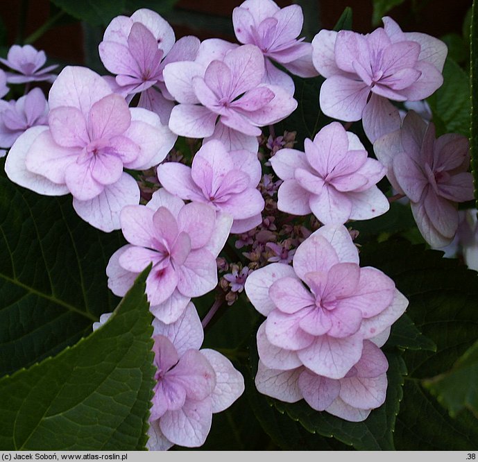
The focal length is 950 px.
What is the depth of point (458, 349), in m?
0.320
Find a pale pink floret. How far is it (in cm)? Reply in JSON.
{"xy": [89, 148], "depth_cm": 28.5}
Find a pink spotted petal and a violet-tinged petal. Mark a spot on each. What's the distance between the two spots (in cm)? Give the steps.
Pink spotted petal: pixel (318, 390), depth ≈ 27.4 cm
Violet-tinged petal: pixel (25, 173), depth ≈ 27.9 cm
Difference in the image plane ≈ 10.6 cm
Depth difference = 27.9 - 27.4 = 0.5 cm
Total distance = sqrt(difference in the image plane^2 + depth difference^2) = sqrt(10.6^2 + 0.5^2) = 10.6 cm
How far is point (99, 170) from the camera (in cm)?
28.1
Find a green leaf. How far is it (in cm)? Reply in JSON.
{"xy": [357, 430], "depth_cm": 27.8}
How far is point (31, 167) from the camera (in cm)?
27.7
